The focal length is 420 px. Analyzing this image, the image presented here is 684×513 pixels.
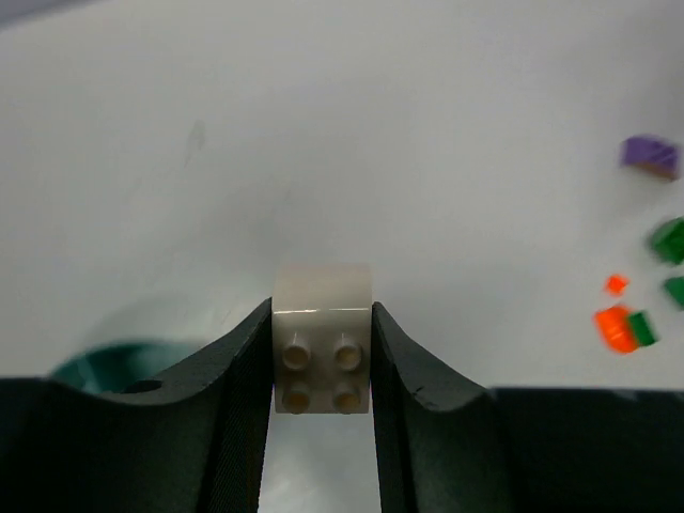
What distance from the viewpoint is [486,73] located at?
17.92 inches

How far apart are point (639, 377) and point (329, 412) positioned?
0.414 m

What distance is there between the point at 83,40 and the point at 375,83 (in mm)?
286

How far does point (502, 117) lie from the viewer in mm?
447

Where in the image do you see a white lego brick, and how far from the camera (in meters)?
(321, 337), 0.132 meters

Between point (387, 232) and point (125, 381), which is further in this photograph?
point (387, 232)

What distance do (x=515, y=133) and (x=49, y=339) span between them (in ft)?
1.592

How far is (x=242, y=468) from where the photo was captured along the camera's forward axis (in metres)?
0.093

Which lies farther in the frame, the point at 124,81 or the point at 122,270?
the point at 124,81

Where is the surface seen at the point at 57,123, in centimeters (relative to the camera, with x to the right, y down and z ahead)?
(-25.9, -12.4, 37.8)

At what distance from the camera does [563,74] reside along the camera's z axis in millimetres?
470

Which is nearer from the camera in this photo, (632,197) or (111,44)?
(111,44)

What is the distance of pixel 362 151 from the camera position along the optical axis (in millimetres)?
416

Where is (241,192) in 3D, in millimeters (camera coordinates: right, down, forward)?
(-93, -62, 390)

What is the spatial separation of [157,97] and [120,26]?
0.085 metres

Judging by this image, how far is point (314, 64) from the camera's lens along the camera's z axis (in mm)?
427

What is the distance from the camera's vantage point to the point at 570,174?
1.461 ft

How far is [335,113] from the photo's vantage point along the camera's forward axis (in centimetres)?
42.0
